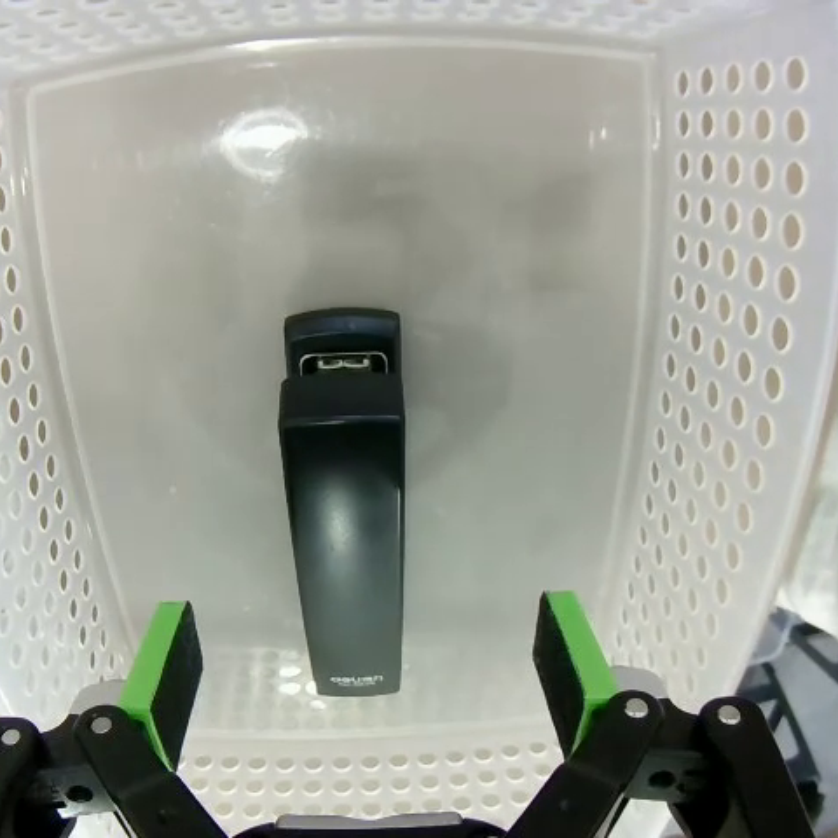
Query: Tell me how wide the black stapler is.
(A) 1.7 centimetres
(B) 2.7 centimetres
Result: B
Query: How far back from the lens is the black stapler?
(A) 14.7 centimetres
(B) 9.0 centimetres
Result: A
